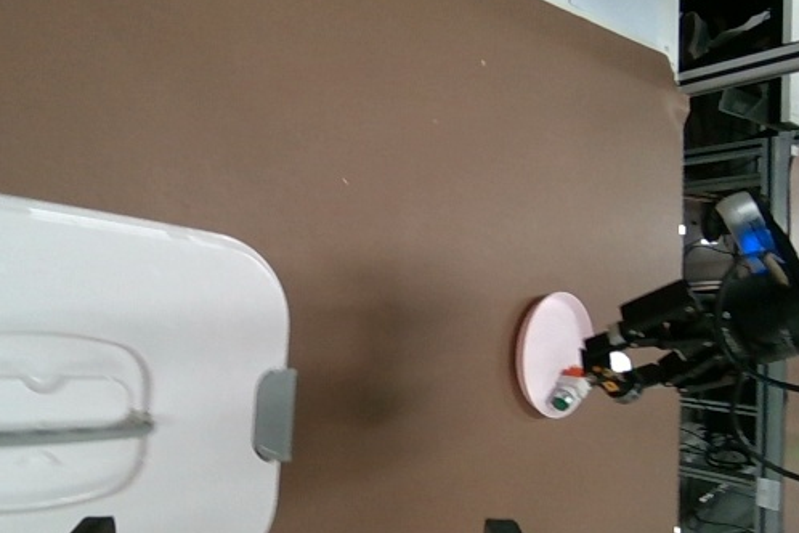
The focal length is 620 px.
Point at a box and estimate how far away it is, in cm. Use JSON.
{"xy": [31, 408], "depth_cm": 33.4}
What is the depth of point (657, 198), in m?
1.109
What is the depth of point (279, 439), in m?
0.431
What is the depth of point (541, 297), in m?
0.891
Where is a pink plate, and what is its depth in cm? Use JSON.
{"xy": [543, 336], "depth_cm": 87.1}
